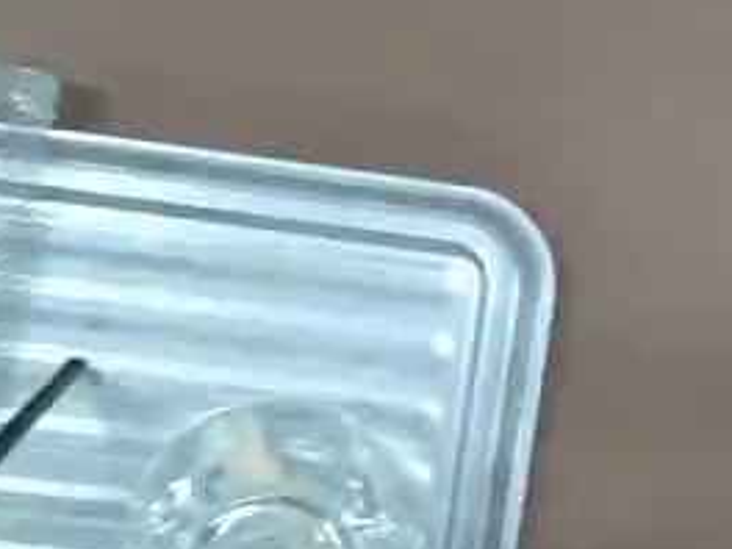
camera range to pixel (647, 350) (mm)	323
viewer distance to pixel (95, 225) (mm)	314
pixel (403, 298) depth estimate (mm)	318
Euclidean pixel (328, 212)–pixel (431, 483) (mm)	87
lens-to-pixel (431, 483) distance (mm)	320
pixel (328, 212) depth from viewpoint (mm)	314
